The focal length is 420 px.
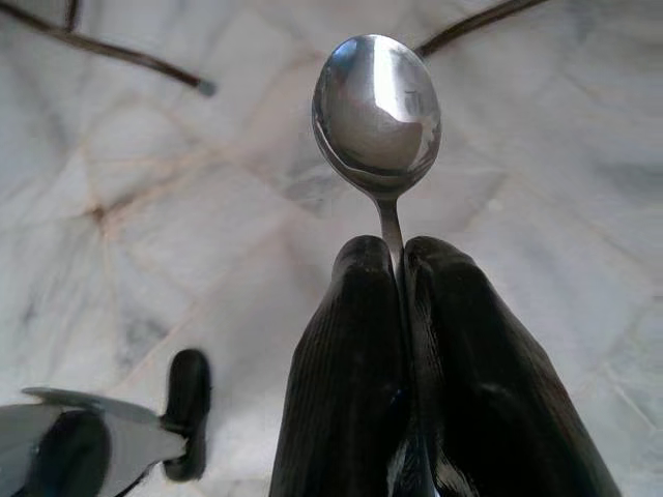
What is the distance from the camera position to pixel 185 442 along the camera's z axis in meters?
0.54

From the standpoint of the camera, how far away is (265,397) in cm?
65.8

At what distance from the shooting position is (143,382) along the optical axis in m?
0.69

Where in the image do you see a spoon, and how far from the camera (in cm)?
(378, 109), 11.4 cm

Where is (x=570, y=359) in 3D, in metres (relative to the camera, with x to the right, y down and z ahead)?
(0.362, 0.180, 0.622)

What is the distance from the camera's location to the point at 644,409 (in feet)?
1.97

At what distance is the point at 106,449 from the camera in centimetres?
35.7

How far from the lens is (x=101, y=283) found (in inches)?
29.39

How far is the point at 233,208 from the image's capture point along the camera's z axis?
2.428 feet

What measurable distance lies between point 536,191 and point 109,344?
781mm

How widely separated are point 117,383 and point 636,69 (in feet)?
3.86

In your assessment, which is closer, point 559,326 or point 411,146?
point 411,146

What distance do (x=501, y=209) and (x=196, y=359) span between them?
0.56 meters

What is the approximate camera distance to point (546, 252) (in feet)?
2.15

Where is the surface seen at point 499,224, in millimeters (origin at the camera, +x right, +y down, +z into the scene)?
(275, -28, 673)

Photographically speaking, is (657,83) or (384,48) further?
(657,83)

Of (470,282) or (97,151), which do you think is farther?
(97,151)

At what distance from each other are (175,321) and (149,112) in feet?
1.41
